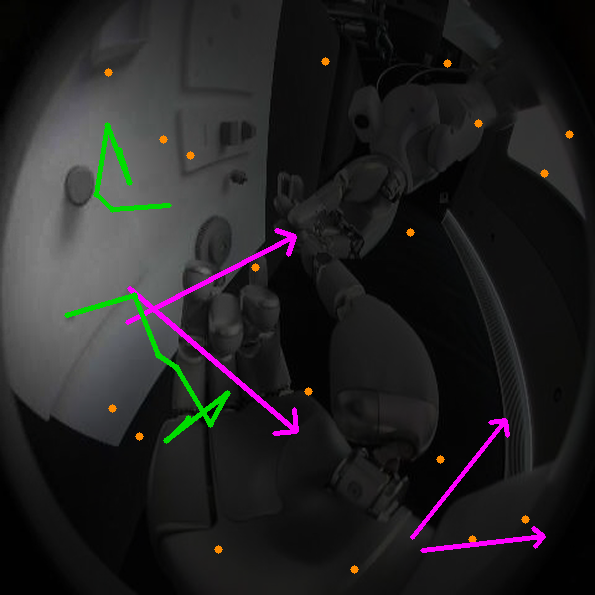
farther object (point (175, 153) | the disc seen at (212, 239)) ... the disc seen at (212, 239)
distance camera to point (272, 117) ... 21 cm
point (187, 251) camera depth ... 17 cm
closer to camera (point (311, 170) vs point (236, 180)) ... point (236, 180)
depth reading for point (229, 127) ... 14 cm
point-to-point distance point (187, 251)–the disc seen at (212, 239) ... 3 cm
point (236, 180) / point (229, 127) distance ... 6 cm
